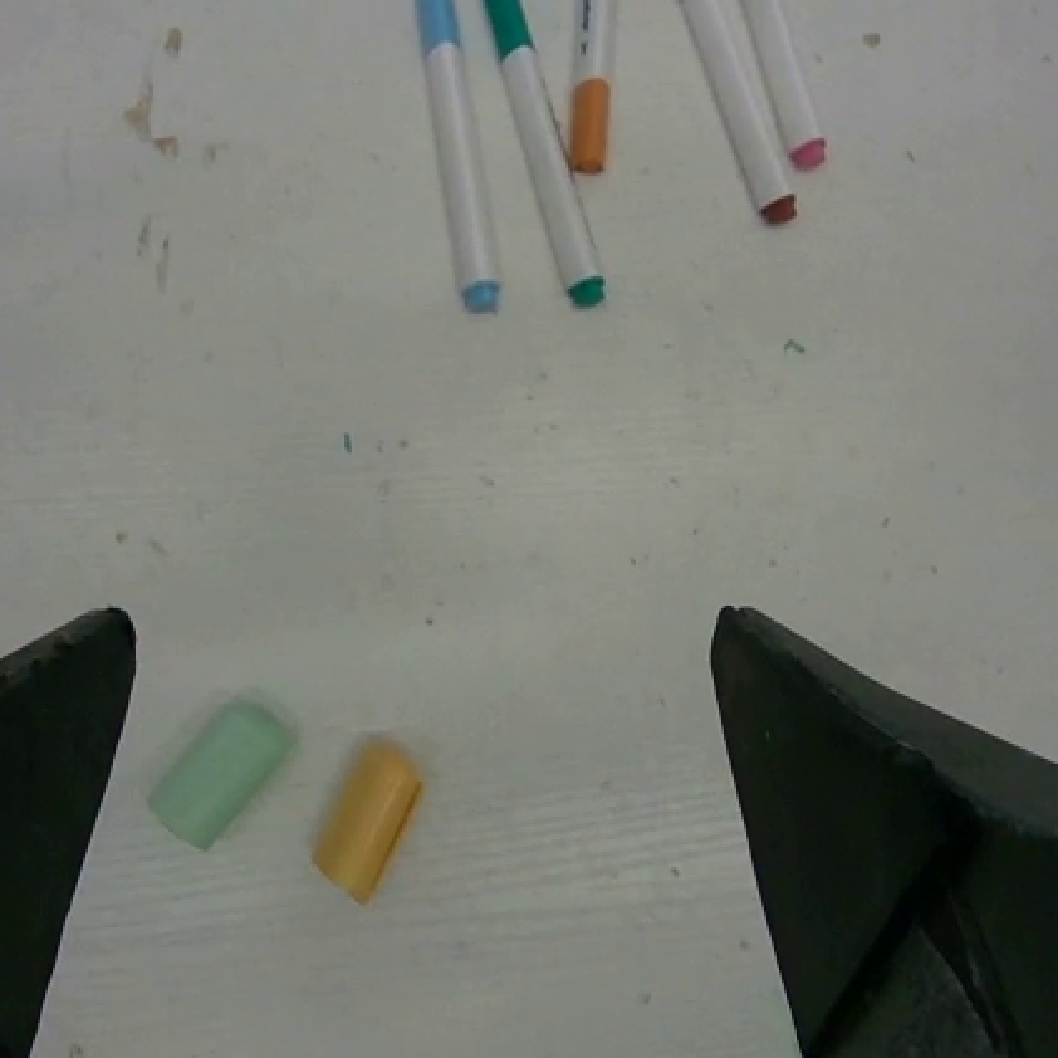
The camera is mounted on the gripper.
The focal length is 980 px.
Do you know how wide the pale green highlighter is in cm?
2.2 cm
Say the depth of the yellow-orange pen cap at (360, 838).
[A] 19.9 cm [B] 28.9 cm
B
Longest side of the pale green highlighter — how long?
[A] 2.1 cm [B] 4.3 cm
B
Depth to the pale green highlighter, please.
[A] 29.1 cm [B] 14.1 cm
A
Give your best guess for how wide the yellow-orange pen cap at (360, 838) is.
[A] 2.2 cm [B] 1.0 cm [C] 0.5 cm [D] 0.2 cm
A
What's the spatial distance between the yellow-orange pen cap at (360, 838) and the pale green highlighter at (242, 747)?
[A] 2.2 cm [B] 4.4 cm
B
